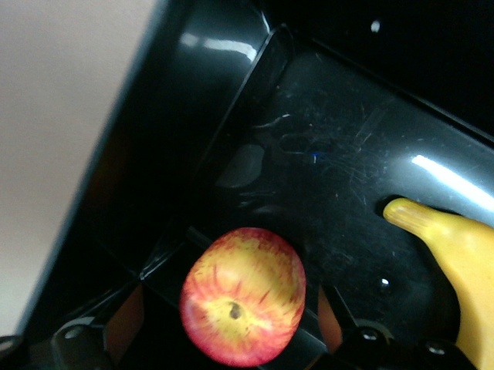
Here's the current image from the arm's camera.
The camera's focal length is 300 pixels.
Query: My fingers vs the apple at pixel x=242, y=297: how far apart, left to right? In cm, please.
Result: Best guess: 0.7 cm to the right.
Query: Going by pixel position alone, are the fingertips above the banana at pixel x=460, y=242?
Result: No.
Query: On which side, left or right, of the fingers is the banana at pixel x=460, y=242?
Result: Should be right.
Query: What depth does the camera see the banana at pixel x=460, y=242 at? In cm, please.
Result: The depth is 15.9 cm.
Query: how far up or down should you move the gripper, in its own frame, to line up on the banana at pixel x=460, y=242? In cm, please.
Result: The banana at pixel x=460, y=242 is 3.4 cm up.
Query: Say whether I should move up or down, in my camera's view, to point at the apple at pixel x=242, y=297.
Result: Up, in the image.
